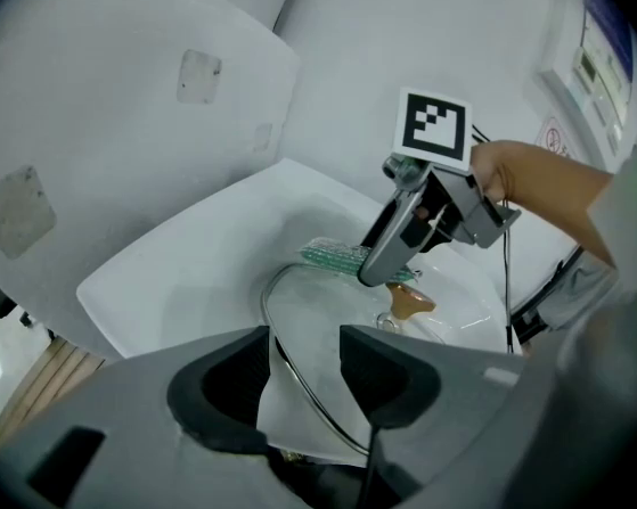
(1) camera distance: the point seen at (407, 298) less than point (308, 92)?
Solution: Yes.
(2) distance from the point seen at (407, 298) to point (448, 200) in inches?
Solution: 4.2
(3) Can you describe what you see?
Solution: A person's hand is holding a gripper device with a square black-and-white marker over a white basin, where a green item in clear packaging, a brown object and a curved metal rim can be seen.
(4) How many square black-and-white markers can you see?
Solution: There is one black-and-white marker.
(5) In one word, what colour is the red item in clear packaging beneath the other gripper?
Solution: Green
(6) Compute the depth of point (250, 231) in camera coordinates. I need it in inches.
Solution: 6.9
